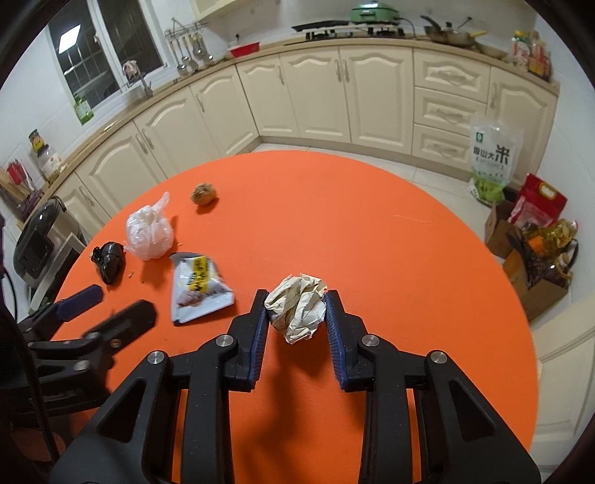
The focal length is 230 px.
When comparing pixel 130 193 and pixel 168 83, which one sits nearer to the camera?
pixel 130 193

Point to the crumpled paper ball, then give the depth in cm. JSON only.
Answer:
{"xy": [297, 308], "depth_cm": 11.0}

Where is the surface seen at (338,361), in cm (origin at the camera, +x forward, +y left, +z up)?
(7.7, -1.7, -4.5)

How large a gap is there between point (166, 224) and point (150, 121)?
1237 mm

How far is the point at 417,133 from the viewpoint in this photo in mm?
1074

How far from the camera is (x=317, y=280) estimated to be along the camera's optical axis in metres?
0.120

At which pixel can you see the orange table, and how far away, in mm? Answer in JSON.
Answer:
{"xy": [372, 231], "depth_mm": 164}

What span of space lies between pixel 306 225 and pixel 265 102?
1628 millimetres

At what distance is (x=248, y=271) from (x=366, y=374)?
11.8 cm

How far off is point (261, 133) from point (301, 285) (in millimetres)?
1860

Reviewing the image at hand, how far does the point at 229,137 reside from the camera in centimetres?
151.0

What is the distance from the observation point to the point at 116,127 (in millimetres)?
821

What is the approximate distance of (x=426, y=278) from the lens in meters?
0.130

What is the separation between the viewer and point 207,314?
14.9cm

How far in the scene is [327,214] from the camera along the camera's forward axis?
184mm

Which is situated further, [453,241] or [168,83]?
[168,83]

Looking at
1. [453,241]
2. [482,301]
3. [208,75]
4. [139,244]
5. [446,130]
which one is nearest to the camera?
[482,301]

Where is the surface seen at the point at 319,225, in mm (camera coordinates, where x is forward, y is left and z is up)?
(178, -19, 13)

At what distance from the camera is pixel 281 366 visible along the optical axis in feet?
0.385
